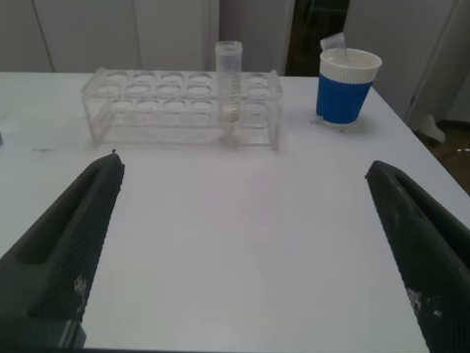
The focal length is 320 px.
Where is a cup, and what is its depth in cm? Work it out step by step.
Position in the image: (350, 66)
Endpoints: (346, 124), (352, 49)
Size in pixels = √((352 − 346)² + (124 − 49)²) = 75 px
Physical size ≈ 10.1 cm
Depth = focal length × physical size ÷ size in pixels = 320 × 10.1 ÷ 75 = 43.1 cm
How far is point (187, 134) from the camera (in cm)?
42.9
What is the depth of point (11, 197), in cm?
34.2
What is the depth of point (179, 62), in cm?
117.9
